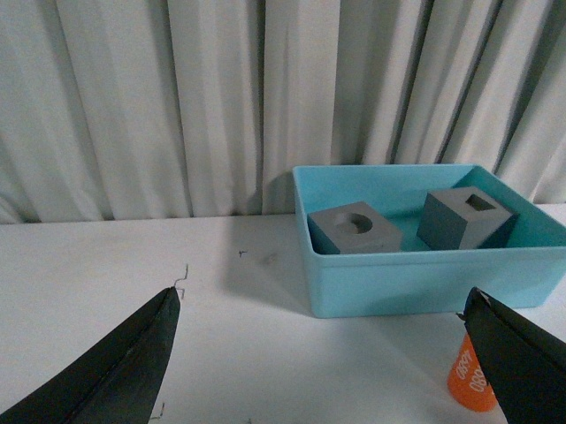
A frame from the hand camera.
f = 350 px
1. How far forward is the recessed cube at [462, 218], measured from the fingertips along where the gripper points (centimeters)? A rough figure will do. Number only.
34
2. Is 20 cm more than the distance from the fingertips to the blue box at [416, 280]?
no
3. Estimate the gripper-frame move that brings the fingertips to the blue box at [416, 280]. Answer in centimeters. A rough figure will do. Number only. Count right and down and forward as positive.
[14, 19, 23]
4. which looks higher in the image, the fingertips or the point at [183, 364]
the fingertips
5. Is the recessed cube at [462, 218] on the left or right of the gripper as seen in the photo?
right
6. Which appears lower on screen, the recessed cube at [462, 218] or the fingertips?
the fingertips
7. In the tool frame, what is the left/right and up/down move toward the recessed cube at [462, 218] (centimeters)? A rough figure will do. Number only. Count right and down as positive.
[24, 17]
